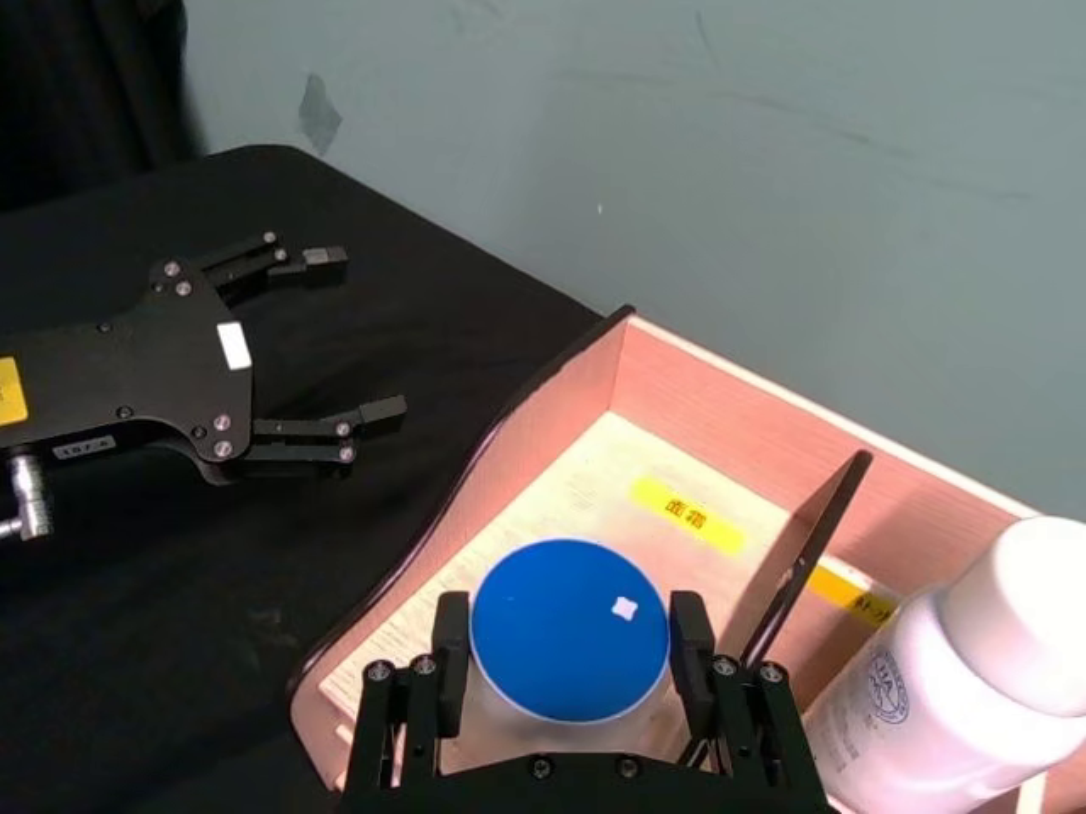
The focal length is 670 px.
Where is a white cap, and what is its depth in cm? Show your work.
Location: (1029, 614)
Edges: (1013, 526), (1013, 697)
Apparent span = 697 - 526 = 171 px
Physical span ≈ 3.6 cm
Distance = focal length * physical span / apparent span = 670 * 3.6 / 171 = 14.1 cm
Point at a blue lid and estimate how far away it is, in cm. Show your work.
Location: (569, 633)
Edges: (470, 630), (667, 630)
Apparent span = 667 - 470 = 197 px
Physical span ≈ 4.7 cm
Distance = focal length * physical span / apparent span = 670 * 4.7 / 197 = 16.0 cm
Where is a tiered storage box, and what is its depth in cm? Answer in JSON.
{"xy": [713, 409], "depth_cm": 27.7}
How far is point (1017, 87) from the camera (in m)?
0.29
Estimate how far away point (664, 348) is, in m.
0.28
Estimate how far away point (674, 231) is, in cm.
44.5
